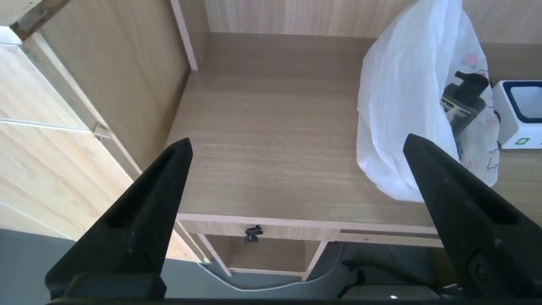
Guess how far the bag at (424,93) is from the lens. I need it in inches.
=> Approx. 13.5 in
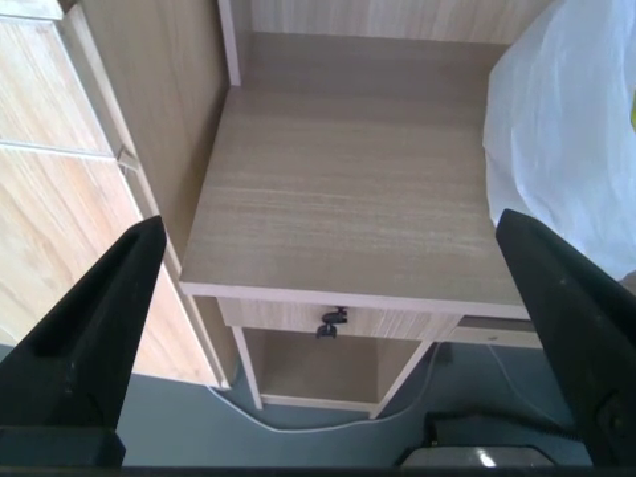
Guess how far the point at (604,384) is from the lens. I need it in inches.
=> Approx. 3.5 in
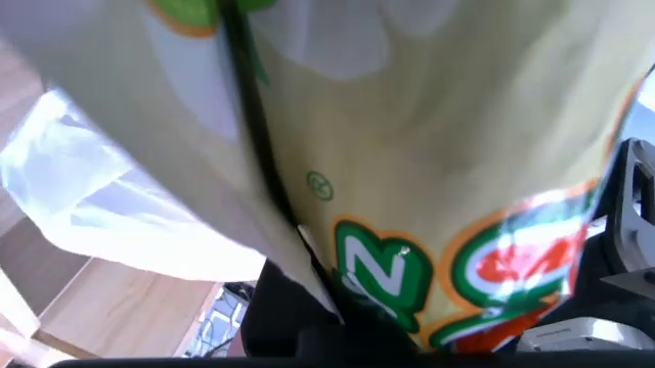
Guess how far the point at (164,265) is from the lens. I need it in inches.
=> Approx. 14.4 in
